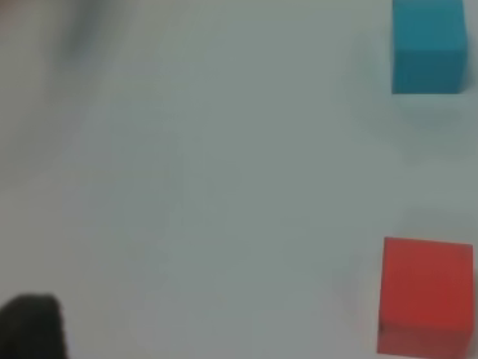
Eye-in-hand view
To centre the red cube at (425, 297) in the photo, should the red cube at (425, 297) be slid left or right, as seen from the camera? -> left
If the blue cube at (429, 41) were pushed directly toward the centre of the photo, which way would it move in the image, left or right? -> left
Where would you grab the red cube at (425, 297), its left or right side, to pull it in toward the middle of the image? -> left
